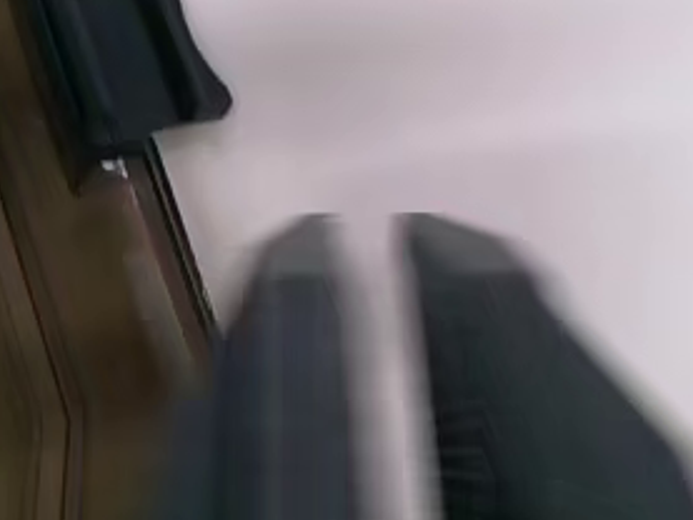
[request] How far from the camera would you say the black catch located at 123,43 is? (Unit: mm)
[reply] 158 millimetres
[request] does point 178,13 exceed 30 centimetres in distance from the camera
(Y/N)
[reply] N
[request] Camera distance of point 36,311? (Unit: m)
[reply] 0.141 metres
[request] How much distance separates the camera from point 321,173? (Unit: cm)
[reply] 16.5 centimetres
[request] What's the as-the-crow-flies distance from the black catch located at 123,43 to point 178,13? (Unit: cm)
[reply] 1.1 centimetres
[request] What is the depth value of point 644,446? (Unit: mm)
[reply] 71 millimetres
